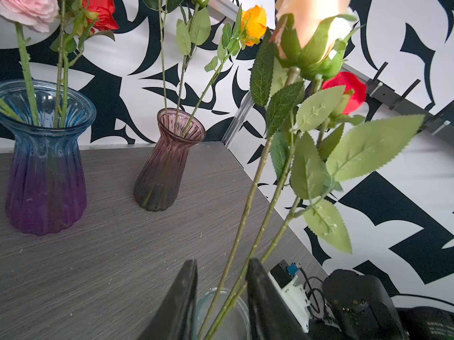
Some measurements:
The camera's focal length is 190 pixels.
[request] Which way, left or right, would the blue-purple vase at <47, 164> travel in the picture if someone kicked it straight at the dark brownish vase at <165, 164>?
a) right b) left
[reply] a)
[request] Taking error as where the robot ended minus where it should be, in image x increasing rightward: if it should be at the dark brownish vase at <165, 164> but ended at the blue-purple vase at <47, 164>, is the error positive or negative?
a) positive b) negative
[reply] b)
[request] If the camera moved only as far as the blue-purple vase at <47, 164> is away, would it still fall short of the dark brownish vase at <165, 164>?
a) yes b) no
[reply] a)
